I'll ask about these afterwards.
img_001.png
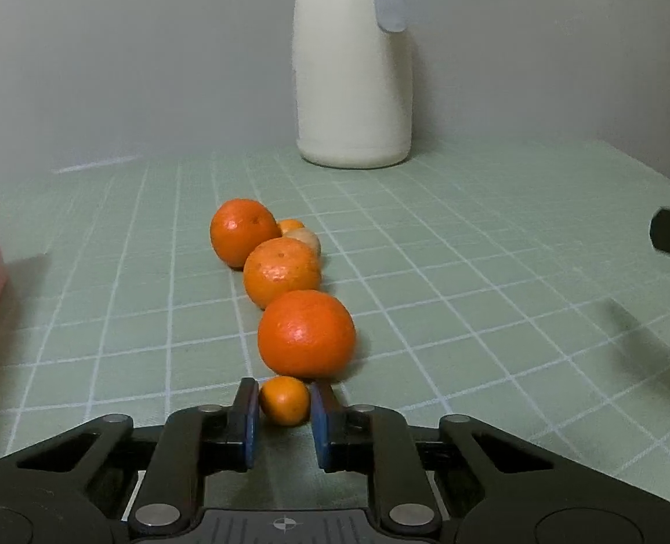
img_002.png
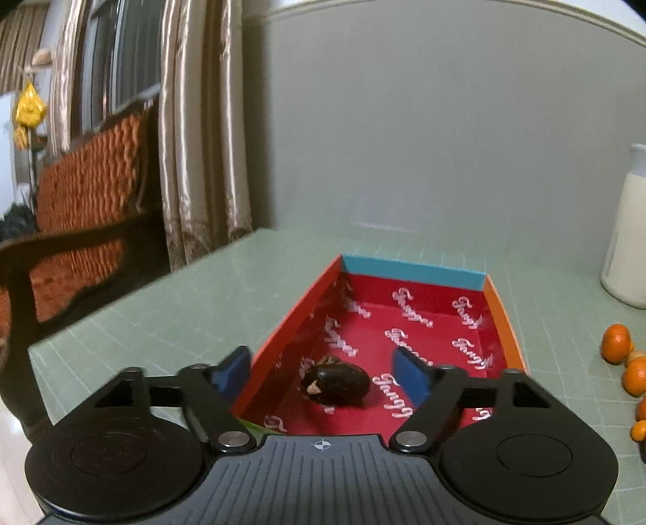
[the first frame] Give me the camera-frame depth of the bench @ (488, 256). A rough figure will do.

292 mm

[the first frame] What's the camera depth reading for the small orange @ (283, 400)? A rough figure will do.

147 mm

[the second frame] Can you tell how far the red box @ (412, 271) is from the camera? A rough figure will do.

328 mm

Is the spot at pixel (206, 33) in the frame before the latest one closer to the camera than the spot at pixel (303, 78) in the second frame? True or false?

true

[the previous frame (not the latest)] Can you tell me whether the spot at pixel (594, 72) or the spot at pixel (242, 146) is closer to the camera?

the spot at pixel (242, 146)

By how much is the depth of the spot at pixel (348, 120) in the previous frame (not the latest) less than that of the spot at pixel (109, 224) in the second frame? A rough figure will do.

139 mm

